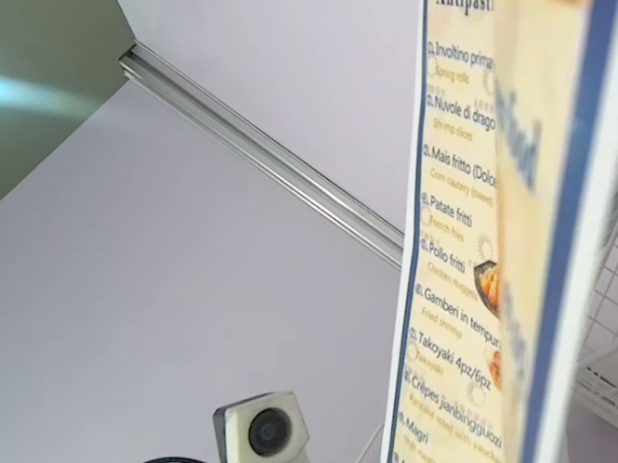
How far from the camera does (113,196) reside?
844mm

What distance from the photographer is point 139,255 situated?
82.1cm

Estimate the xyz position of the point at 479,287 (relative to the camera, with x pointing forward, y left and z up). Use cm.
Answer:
(16.9, -4.7, -1.5)

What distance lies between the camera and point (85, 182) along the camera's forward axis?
2.795 feet

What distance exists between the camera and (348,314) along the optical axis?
0.783 meters

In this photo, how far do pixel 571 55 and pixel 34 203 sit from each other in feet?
2.779

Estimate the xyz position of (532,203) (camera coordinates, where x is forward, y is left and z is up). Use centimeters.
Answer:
(7.2, -2.7, 0.3)

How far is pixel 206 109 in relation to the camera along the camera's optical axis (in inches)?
33.46

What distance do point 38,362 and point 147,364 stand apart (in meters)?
0.105

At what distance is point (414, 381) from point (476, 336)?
0.157ft

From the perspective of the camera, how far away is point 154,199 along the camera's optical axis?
0.841 meters

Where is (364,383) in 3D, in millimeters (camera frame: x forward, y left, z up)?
(757, -72, -166)

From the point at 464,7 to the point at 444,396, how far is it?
11.0 cm

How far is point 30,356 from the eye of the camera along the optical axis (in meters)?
0.792

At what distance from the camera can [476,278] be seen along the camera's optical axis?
17.1 cm

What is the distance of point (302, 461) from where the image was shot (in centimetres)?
34.1
